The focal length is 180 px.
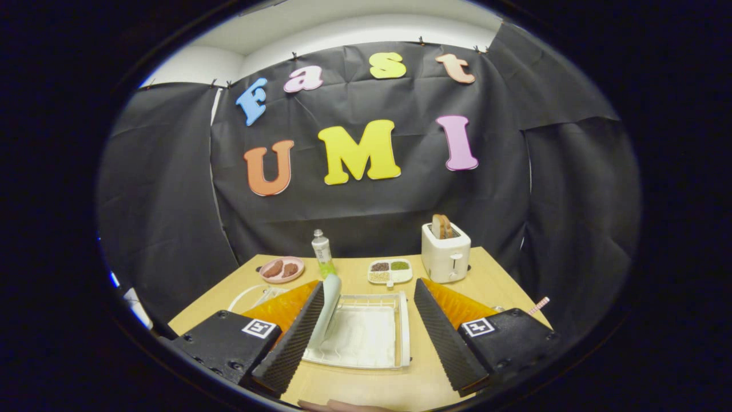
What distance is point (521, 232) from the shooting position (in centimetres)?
77.3

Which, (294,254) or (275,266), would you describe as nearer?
(275,266)

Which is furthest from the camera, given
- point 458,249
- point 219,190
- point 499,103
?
point 219,190

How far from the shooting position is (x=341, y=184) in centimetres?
83.8

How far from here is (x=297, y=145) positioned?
0.807 meters

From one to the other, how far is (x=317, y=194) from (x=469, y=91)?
1.020 meters

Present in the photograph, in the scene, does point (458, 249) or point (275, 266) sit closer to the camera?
point (458, 249)

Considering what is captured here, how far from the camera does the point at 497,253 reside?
831 millimetres

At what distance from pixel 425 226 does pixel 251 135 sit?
1.053 m

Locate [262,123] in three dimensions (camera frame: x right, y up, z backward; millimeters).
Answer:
(-604, 553, -781)

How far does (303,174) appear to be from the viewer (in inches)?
32.75

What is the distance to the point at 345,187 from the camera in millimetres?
838

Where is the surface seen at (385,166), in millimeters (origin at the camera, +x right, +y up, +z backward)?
(62, 228, -809)

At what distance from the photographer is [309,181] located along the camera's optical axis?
83.7cm

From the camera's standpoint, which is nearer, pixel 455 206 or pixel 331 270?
pixel 331 270

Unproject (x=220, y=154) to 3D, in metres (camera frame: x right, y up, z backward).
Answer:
(-0.960, 0.406, -0.815)

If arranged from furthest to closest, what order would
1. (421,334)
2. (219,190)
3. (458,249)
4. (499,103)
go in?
(219,190), (499,103), (458,249), (421,334)

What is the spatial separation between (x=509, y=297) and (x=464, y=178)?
2.079 feet

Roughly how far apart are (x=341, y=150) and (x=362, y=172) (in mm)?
160

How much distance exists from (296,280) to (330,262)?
16.9 cm

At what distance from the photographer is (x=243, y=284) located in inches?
22.39

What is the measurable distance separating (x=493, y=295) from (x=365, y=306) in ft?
1.240

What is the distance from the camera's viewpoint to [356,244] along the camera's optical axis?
34.56 inches
